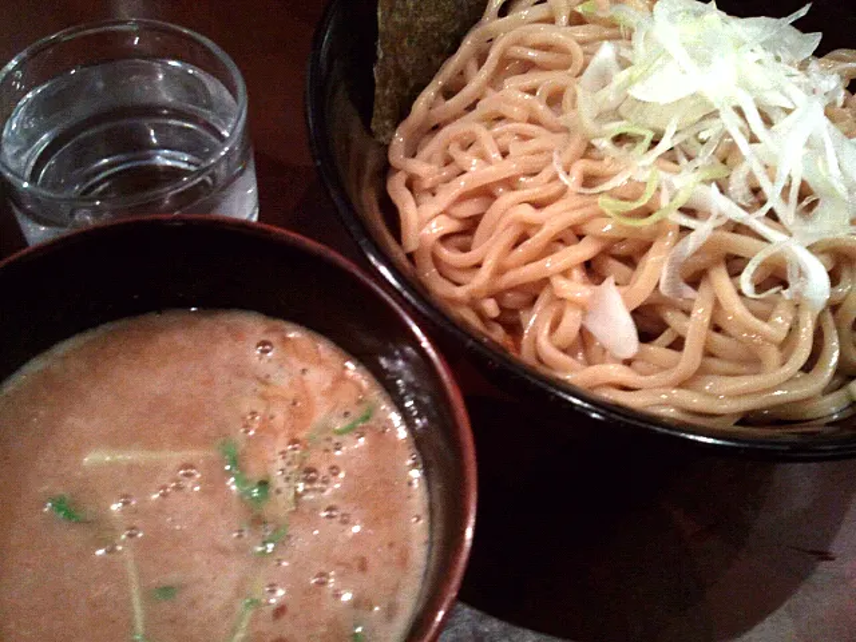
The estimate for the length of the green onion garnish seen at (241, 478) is 0.02 meters.
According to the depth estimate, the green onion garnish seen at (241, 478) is 0.35 meters from the camera.
